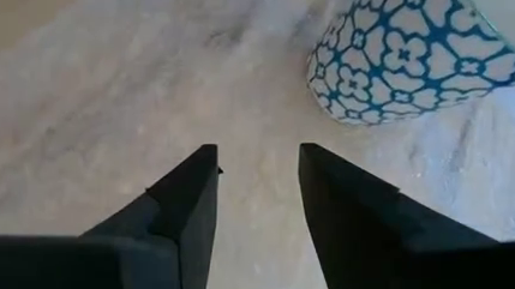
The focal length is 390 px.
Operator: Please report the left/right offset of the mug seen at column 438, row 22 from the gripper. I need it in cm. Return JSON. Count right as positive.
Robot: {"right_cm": 9}
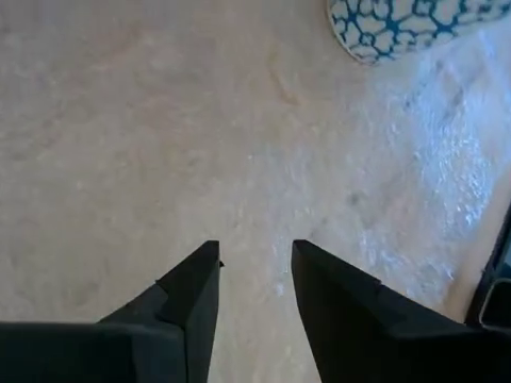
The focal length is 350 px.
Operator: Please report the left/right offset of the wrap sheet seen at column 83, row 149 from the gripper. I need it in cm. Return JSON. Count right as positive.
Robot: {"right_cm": -7}
